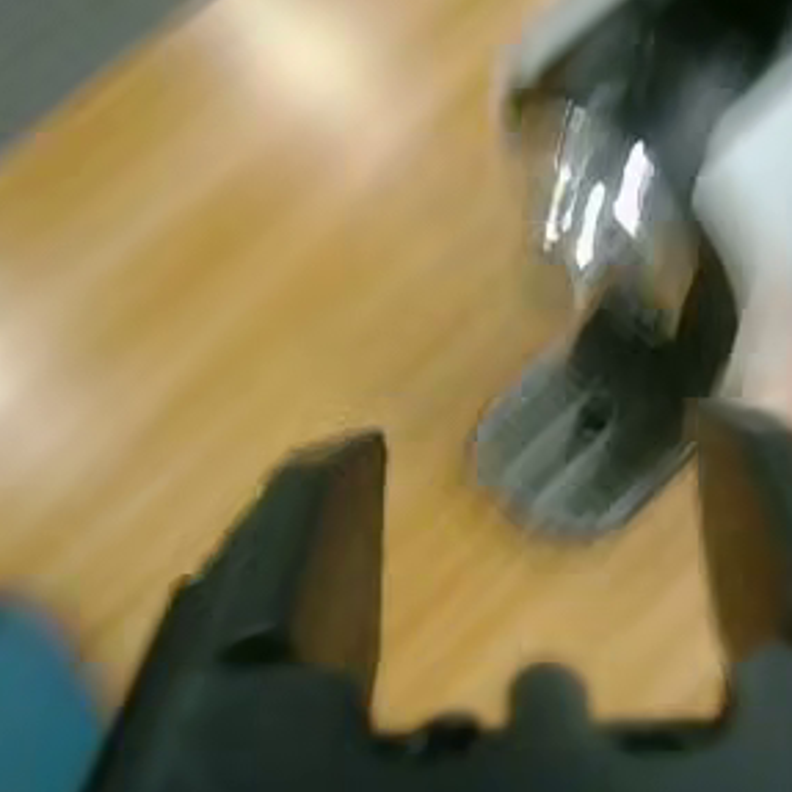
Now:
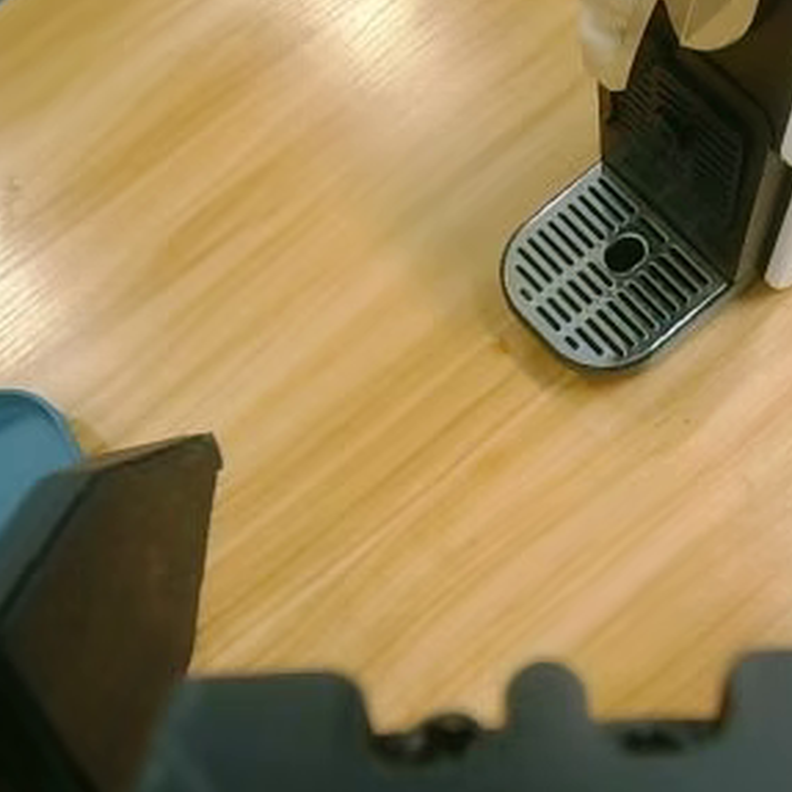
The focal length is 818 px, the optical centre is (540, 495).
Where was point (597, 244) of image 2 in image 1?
[569, 413]
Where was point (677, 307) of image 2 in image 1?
[651, 473]
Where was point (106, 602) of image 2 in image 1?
on the gripper
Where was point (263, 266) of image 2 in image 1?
[245, 441]
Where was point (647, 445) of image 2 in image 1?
[631, 605]
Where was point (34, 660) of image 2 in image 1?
on the gripper
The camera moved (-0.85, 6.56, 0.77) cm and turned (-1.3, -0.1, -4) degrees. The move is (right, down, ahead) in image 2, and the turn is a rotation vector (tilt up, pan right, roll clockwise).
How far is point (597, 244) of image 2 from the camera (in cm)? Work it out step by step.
Match in image 1: (569, 413)
Lens distortion: small
Without the rotation = (569, 413) rotated by (1.3, 0.1, 4) degrees = (577, 396)
Parallax in y = 396 - 244 = 152 px
Pixels from centre = 396 - 495 = -99 px
Depth = (focal length · move down - pixels from centre · move ahead) / parallax = (818 · 6.56 - (-99) · 0.77) / 152 = (5366.08 - (-76.23)) / 152 = 5442.31 / 152 = 35.8 cm
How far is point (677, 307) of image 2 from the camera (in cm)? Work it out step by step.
Match in image 1: (651, 473)
Lens distortion: small
Without the rotation = (651, 473) rotated by (1.3, 0.1, 4) degrees = (654, 462)
Parallax in y = 462 - 307 = 155 px
Pixels from centre = 462 - 495 = -33 px
Depth = (focal length · move down - pixels from centre · move ahead) / parallax = (818 · 6.56 - (-33) · 0.77) / 155 = (5366.08 - (-25.41)) / 155 = 5391.49 / 155 = 34.8 cm
